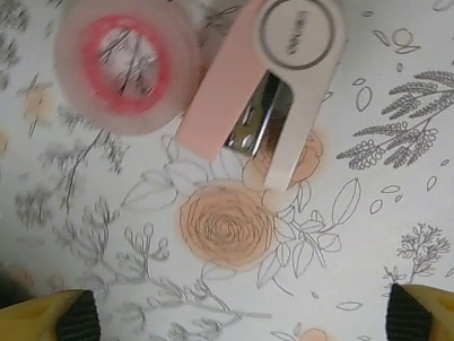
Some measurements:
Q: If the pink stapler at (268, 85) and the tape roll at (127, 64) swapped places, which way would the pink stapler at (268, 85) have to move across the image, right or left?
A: left
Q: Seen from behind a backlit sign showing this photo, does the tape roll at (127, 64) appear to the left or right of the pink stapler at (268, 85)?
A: right
